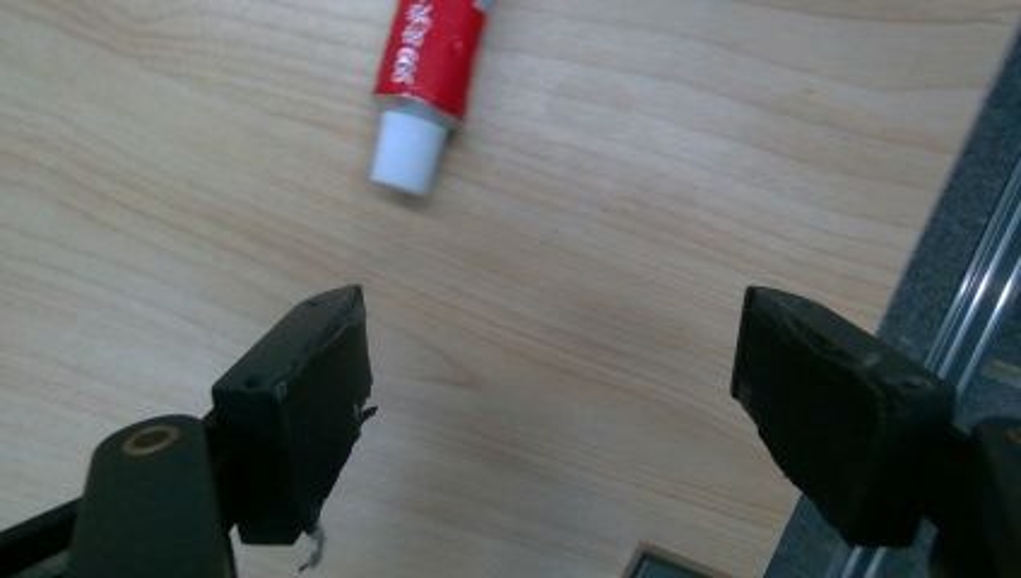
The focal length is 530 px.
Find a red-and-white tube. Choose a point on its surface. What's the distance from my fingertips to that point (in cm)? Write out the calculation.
Where the fingertips would meet: pixel (550, 319), depth: about 11.2 cm
Red-and-white tube: pixel (422, 80), depth: about 11.0 cm
Ahead = object depth - fingertip depth = 11.0 - 11.2 = -0.2 cm
Right of the fingertips: about -2.7 cm
Down from the fingertips: about -5.0 cm
Total distance = sqrt(ahead^2 + right^2 + down^2) = sqrt((-0.2)^2 + (-2.7)^2 + (-5.0)^2) = 5.7 cm
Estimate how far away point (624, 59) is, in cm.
13.0
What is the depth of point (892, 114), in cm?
13.6
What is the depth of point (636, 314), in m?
0.140
